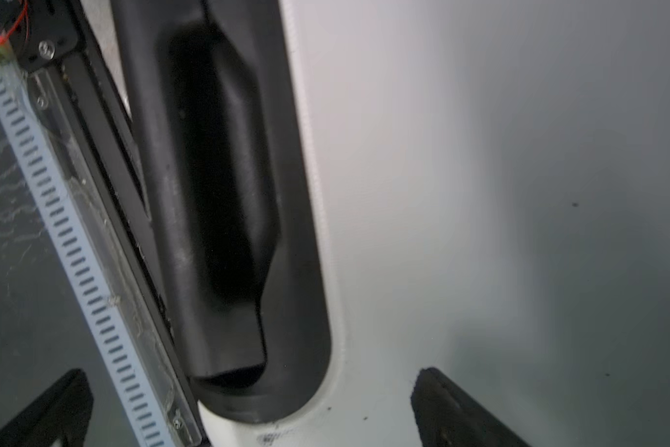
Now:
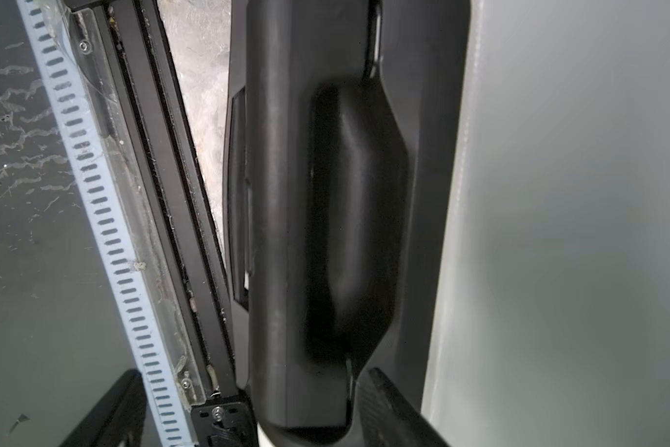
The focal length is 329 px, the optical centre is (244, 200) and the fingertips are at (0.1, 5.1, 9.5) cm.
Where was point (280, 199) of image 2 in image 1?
[159, 141]
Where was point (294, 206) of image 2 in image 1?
[167, 148]
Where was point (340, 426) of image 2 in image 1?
[260, 364]
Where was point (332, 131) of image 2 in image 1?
[210, 88]
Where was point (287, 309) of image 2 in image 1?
[185, 248]
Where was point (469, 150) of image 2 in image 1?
[299, 55]
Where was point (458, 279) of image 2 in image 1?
[323, 174]
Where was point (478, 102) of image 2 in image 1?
[295, 13]
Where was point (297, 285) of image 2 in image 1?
[190, 222]
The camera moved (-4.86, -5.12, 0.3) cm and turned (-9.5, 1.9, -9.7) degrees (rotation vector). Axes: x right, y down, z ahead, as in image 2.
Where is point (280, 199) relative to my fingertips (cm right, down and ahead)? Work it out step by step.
In image 1: (159, 141)
Lens distortion: small
Without the rotation = (159, 141) rotated by (9.5, -1.9, 9.7) degrees = (159, 66)
Shift in y = 66 - 199 = -133 px
Pixels from centre = 66 - 200 = -134 px
Depth = (focal length × move down - pixels from centre × move ahead) / shift = (329 × (-5.12) - (-134) × 0.3) / (-133) = (-1684.48 - (-40.2)) / (-133) = -1644.28 / (-133) = 12.4 cm
Right of the camera = (x - centre x) × depth / focal length = (280 - 244) × 12.4 / 329 = 1.4 cm
Down from the camera = (y - centre y) × depth / focal length = (199 - 200) × 12.4 / 329 = 0.0 cm
From the fingertips = (right, down, depth) - fingertips = (1.4, 0.0, 12.4) - (0.1, 5.1, 9.5) = (1.3, -5.1, 2.9) cm
Between the fingers? no
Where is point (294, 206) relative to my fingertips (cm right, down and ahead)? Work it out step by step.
In image 1: (167, 148)
Lens distortion: small
Without the rotation = (167, 148) rotated by (9.5, -1.9, 9.7) degrees = (167, 75)
Shift in y = 75 - 206 = -131 px
Pixels from centre = 75 - 200 = -125 px
Depth = (focal length × move down - pixels from centre × move ahead) / shift = (329 × (-5.12) - (-125) × 0.3) / (-131) = (-1684.48 - (-37.5)) / (-131) = -1646.98 / (-131) = 12.6 cm
Right of the camera = (x - centre x) × depth / focal length = (294 - 244) × 12.6 / 329 = 1.9 cm
Down from the camera = (y - centre y) × depth / focal length = (206 - 200) × 12.6 / 329 = 0.2 cm
From the fingertips = (right, down, depth) - fingertips = (1.9, 0.2, 12.6) - (0.1, 5.1, 9.5) = (1.8, -4.9, 3.1) cm
Between the fingers? no
